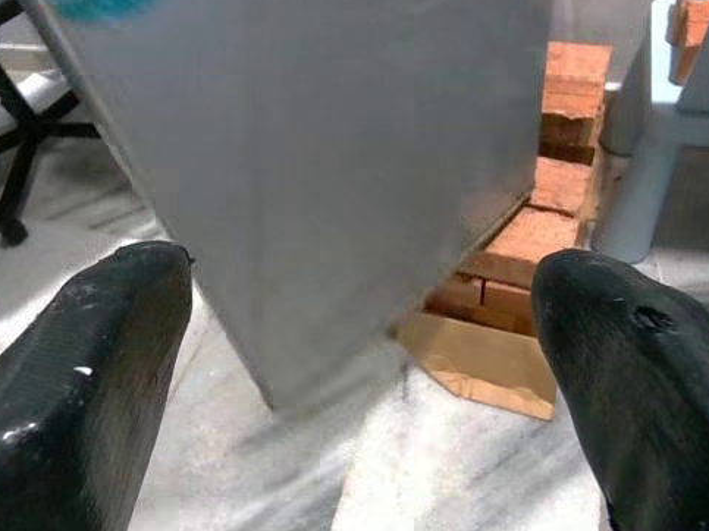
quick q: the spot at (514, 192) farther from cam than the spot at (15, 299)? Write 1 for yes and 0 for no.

0

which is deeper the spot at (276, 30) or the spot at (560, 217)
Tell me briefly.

The spot at (560, 217), by depth.

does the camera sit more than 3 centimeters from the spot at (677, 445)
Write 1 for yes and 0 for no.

1

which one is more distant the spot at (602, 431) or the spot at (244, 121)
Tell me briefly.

The spot at (244, 121).

